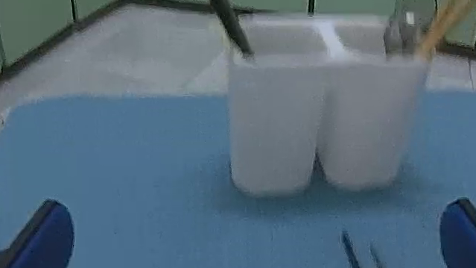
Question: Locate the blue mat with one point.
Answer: (144, 263)

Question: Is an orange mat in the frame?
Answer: No.

